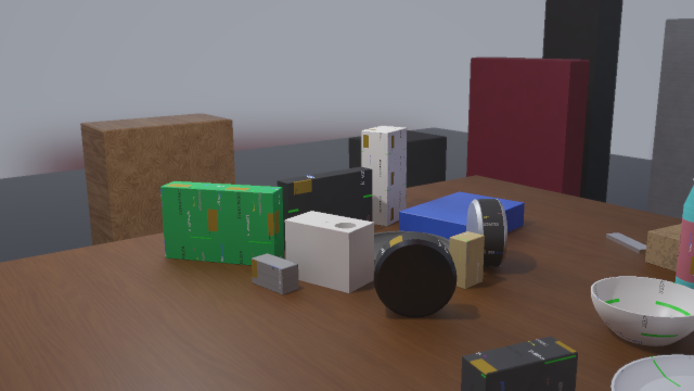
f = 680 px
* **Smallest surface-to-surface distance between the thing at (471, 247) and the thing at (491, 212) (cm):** 1.3 centimeters
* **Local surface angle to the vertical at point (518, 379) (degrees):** 0 deg
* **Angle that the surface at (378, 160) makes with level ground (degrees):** 90 deg
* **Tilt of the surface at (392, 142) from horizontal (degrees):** 90 deg
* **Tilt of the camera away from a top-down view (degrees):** 77 deg
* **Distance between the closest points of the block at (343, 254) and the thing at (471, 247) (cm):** 8.8 centimeters
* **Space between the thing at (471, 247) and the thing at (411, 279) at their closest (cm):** 5.6 centimeters
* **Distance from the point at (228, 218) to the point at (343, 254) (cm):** 17.7 centimeters
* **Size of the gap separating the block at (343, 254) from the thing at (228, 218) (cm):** 3.3 centimeters
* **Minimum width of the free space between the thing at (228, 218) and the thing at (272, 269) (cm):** 3.7 centimeters
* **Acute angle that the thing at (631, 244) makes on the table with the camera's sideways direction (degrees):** 77 deg
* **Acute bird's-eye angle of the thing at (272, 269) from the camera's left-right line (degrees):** 44 deg
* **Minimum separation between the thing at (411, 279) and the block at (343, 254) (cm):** 4.8 centimeters
